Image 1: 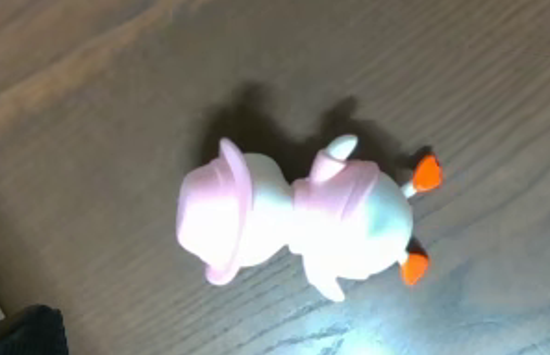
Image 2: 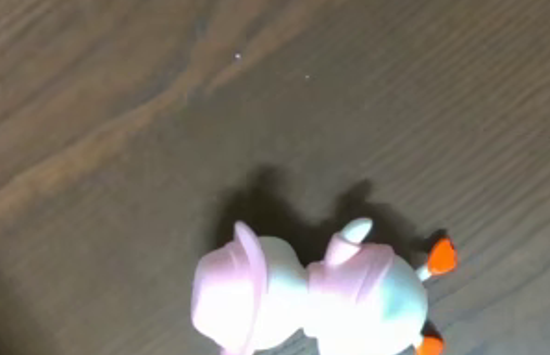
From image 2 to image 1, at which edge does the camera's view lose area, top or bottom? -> Top
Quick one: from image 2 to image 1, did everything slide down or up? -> Up
